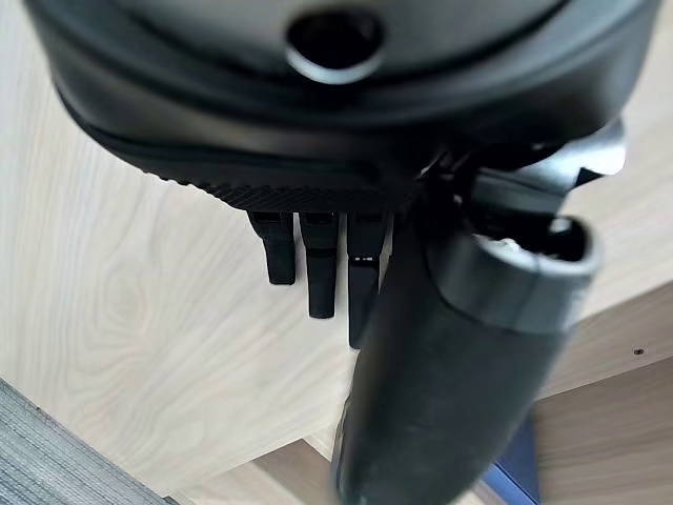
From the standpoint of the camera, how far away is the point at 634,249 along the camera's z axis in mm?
132

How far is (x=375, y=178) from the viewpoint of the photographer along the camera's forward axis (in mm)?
63

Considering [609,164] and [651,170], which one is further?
[651,170]

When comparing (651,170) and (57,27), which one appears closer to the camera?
(57,27)

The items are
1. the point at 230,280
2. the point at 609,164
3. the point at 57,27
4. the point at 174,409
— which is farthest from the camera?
the point at 174,409

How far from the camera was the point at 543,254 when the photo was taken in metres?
0.063

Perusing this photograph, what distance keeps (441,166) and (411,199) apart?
0.011 meters

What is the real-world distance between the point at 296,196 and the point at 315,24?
44 millimetres

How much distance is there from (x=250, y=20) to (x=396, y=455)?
82 mm

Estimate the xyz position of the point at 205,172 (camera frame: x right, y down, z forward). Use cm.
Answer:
(-2.8, -1.8, 6.1)

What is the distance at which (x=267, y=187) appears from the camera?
0.071 meters

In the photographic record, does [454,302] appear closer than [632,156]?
Yes

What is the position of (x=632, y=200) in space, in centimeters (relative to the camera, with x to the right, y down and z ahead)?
(10.9, -2.5, 12.4)

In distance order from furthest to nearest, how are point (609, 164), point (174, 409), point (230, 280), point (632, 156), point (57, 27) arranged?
point (174, 409)
point (230, 280)
point (632, 156)
point (609, 164)
point (57, 27)

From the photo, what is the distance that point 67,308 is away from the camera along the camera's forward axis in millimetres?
252

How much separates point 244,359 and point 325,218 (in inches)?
5.57

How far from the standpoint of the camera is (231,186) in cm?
6.8

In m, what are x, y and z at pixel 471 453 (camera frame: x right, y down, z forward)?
(0.025, 0.039, 0.067)

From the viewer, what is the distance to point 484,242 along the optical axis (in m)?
0.051

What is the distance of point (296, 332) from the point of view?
0.201 meters

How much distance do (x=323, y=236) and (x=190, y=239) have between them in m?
0.090

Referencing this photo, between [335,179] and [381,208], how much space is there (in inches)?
1.05

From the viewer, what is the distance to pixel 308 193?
0.079 m
